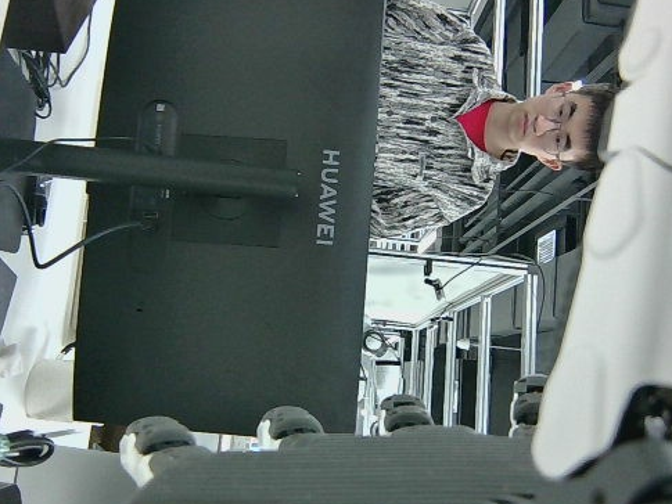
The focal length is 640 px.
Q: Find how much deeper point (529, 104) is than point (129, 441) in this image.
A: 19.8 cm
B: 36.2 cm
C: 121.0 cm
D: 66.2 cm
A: C: 121.0 cm
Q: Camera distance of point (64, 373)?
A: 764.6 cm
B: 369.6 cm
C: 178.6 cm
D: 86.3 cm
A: D: 86.3 cm
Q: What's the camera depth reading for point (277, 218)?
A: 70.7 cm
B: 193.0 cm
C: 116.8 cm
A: A: 70.7 cm
